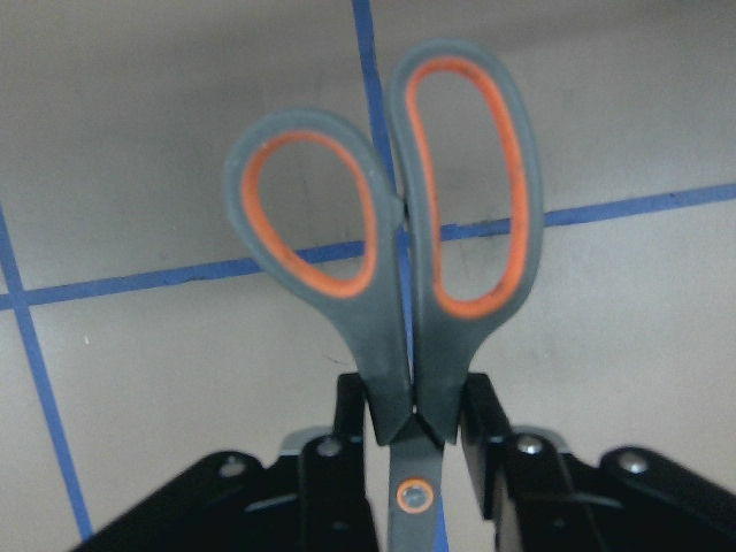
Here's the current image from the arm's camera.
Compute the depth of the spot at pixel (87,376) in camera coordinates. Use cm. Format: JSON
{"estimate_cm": 34.4}
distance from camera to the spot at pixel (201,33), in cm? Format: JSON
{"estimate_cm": 30.1}
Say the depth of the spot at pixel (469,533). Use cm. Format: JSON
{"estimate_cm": 35.9}
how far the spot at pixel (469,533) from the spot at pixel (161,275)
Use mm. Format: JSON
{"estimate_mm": 261}
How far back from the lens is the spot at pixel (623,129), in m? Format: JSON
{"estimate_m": 0.307}
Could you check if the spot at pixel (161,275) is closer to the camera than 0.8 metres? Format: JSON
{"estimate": true}
